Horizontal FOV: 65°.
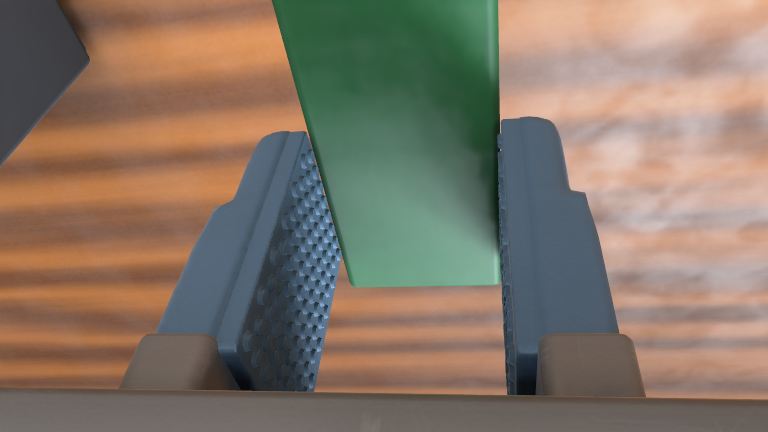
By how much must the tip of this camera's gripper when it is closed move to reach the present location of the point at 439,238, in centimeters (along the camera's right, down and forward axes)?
(0.7, 1.0, 0.6)

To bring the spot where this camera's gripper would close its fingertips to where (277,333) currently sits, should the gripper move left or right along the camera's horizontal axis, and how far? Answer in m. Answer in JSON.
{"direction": "left", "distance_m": 0.023}

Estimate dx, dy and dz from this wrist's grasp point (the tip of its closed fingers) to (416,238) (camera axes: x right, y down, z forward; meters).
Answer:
(0.001, 0.010, 0.006)

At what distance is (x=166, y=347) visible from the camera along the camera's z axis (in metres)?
0.08

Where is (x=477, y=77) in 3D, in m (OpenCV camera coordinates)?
(0.017, -0.025, 0.108)

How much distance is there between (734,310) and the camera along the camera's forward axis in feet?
1.13

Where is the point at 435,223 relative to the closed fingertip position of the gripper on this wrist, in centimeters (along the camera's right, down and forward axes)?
(0.5, 0.6, 0.3)

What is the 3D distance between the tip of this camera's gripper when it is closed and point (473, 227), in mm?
16

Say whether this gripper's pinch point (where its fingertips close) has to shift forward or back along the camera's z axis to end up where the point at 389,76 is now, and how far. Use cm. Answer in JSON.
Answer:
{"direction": "back", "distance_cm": 2.2}

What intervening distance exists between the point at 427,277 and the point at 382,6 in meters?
0.07

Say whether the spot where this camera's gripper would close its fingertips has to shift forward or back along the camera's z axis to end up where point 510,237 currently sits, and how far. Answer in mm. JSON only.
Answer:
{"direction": "back", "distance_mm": 39}

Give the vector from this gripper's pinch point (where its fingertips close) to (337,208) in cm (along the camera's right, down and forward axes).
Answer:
(-1.6, 0.3, 0.2)

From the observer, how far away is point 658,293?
34.1 cm

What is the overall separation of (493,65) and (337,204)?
0.05 m

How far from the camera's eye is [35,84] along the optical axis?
8.86 inches

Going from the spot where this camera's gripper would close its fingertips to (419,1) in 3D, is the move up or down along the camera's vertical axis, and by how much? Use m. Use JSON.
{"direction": "up", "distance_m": 0.031}

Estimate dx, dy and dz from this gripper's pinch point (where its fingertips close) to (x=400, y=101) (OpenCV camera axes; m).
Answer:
(-0.003, -0.017, -0.018)

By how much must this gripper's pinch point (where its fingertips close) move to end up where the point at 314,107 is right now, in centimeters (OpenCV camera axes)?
(-1.9, -1.6, -1.6)

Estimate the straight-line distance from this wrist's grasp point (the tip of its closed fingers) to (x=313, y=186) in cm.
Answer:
2.2

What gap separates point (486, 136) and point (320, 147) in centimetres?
3.3
